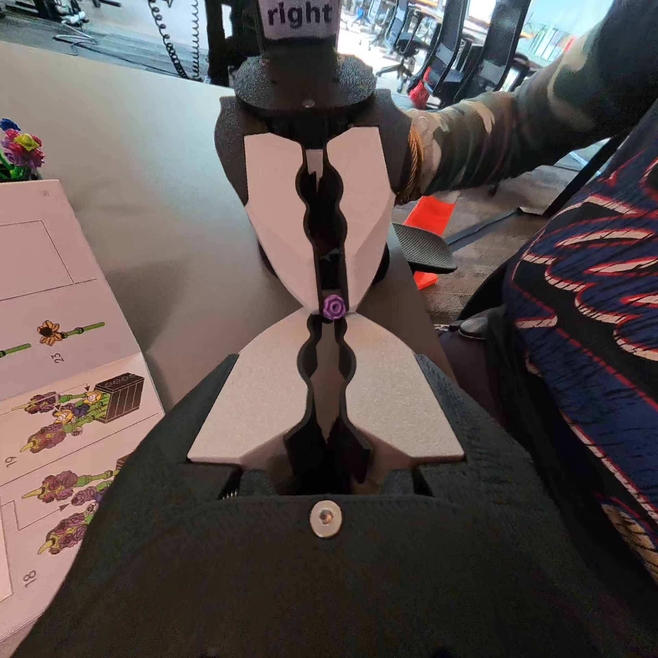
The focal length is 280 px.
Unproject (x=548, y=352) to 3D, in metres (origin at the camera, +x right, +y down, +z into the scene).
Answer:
(0.132, 0.014, 0.165)

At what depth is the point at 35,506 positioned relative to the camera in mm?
123

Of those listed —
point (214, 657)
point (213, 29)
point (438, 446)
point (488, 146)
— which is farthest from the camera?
point (213, 29)

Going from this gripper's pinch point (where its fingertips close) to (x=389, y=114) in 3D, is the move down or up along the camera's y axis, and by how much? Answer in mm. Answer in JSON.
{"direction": "up", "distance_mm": 97}

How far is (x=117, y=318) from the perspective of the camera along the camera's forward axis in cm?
16.4

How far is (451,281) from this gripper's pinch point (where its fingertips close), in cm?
149.8

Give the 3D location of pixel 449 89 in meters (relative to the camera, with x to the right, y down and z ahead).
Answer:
(1.024, -2.035, 2.347)

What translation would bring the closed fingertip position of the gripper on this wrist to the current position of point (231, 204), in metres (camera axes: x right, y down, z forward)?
(-0.103, -0.123, 0.151)

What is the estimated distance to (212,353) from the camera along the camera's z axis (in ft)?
0.614

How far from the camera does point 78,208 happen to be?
0.244m

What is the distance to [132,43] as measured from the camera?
260.2cm

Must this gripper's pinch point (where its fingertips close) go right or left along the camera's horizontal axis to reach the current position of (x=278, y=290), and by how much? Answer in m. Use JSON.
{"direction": "left", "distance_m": 0.042}

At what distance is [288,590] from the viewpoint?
0.041 meters

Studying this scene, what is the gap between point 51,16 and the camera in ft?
8.150

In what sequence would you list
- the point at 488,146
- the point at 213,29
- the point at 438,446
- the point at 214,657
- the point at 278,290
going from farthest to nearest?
the point at 213,29 → the point at 488,146 → the point at 278,290 → the point at 438,446 → the point at 214,657

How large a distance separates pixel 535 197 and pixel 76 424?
3203mm

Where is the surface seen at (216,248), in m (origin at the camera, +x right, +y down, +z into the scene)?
(-0.102, -0.073, 0.249)

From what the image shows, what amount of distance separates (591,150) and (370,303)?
15.755ft

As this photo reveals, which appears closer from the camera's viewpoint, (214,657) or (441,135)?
(214,657)

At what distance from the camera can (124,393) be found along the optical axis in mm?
156

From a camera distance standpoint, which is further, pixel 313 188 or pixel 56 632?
pixel 313 188

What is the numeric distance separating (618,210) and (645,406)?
4.17 inches

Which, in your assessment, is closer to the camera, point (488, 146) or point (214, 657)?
point (214, 657)

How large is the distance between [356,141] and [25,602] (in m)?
0.236

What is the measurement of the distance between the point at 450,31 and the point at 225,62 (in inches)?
78.36

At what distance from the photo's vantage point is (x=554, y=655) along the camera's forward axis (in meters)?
0.036

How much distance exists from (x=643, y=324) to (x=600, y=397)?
0.126 ft
